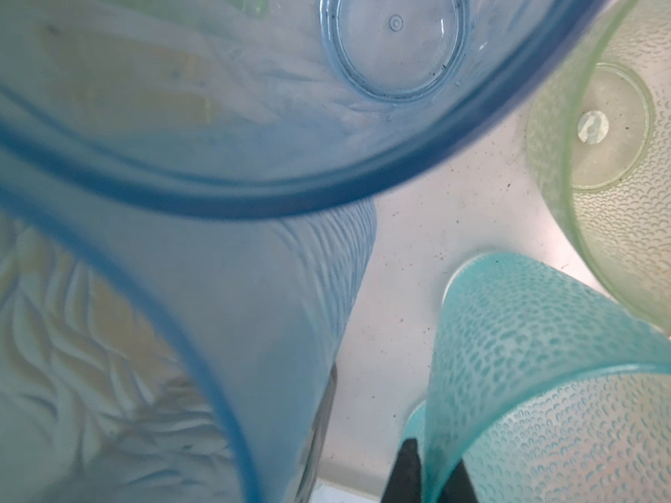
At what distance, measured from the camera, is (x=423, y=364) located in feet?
0.65

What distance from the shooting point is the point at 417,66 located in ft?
0.52

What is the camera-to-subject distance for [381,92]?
0.16 metres

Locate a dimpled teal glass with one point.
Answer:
[594,424]

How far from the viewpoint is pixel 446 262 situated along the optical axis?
0.18 metres

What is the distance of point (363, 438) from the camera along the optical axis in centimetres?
22.1

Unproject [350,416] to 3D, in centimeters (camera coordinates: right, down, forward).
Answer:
(1.1, 8.7, 21.9)

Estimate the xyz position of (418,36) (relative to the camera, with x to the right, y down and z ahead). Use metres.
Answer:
(0.035, -0.084, 0.154)

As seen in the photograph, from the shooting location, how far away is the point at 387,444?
21.9 cm

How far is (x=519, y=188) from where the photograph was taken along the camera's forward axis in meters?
0.16

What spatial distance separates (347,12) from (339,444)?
20.9 cm

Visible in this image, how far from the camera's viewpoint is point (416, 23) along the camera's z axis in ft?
0.50
